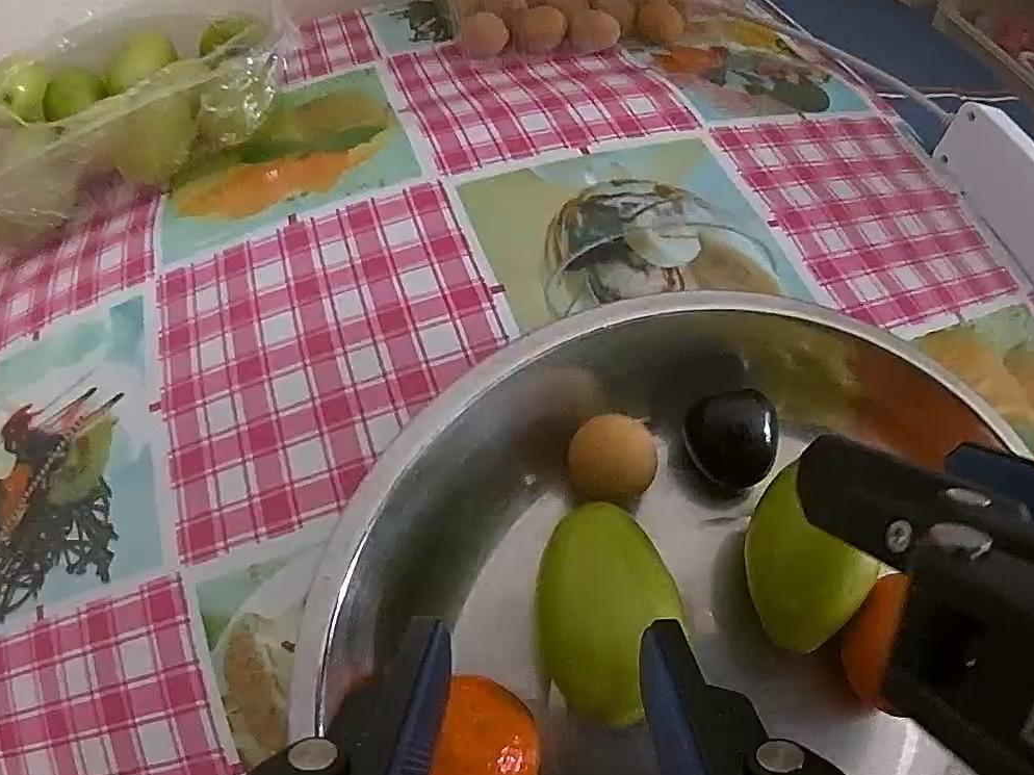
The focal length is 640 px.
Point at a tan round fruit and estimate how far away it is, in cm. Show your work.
Pixel: (610, 460)
Opposite edges: (565, 455), (659, 466)
Span in pixels = √((659 − 565)² + (466 − 455)²) = 95 px
Actual span ≈ 2.6 cm
Distance = focal length × actual span ÷ span in pixels = 640 × 2.6 ÷ 95 = 17.5 cm
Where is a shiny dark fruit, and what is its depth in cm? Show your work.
Pixel: (731, 434)
Opposite edges: (716, 490), (741, 389)
Span in pixels = √((741 − 716)² + (490 − 389)²) = 104 px
Actual span ≈ 3.1 cm
Distance = focal length × actual span ÷ span in pixels = 640 × 3.1 ÷ 104 = 19.1 cm
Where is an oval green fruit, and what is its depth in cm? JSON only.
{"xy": [606, 617], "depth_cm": 14.6}
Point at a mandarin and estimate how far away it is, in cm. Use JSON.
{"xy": [476, 747], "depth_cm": 13.2}
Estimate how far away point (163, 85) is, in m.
0.196
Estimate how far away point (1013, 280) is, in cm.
24.1
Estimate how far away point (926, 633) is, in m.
0.055
